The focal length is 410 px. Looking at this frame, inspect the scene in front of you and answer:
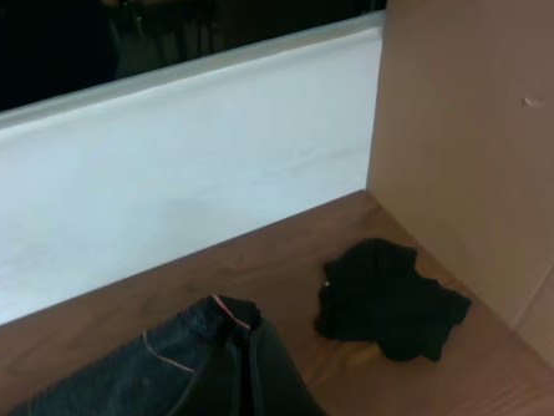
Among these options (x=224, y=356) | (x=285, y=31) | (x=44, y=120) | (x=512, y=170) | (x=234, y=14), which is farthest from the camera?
(x=285, y=31)

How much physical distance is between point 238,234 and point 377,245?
29.5cm

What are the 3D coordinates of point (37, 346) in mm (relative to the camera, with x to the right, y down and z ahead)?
(-432, 252, 696)

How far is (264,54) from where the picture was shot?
65.9cm

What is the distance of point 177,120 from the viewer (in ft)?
2.132

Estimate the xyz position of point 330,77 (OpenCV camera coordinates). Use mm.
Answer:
(95, -236, 738)

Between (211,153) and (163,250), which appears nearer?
(211,153)

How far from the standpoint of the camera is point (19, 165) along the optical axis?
574mm

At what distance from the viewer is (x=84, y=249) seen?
715 mm

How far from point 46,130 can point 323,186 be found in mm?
557

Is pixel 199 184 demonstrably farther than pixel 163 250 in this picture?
No

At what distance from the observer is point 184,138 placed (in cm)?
67.7

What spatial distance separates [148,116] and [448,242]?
571mm

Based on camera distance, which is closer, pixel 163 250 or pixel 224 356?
pixel 224 356

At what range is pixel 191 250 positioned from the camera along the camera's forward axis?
83.9 centimetres

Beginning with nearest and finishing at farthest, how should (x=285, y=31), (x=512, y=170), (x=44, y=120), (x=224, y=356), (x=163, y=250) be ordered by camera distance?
1. (x=224, y=356)
2. (x=44, y=120)
3. (x=512, y=170)
4. (x=285, y=31)
5. (x=163, y=250)

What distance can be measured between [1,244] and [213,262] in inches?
15.04

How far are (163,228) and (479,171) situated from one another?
55.3 cm

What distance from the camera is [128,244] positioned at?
2.480 ft

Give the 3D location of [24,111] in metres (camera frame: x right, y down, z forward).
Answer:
(-0.372, -0.142, 0.560)

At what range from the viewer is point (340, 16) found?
2.449ft

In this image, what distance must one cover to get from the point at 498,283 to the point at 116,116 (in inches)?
26.25

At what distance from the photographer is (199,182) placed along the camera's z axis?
745mm
